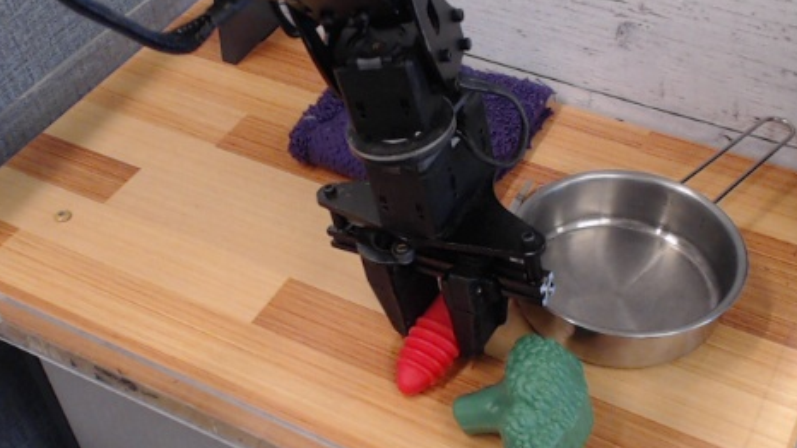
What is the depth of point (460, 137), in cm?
38.6
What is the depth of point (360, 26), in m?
0.36
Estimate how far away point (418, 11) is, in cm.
32.9
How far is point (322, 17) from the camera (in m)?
0.33
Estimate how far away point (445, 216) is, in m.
0.39
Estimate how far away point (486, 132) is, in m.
0.40
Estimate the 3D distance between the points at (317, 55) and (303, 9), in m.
0.02
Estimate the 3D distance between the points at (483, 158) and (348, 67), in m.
0.08
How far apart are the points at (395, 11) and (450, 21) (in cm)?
4.3
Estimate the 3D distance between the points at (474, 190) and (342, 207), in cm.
5.5
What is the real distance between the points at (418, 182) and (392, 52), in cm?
5.1
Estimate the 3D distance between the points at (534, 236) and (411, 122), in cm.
6.3
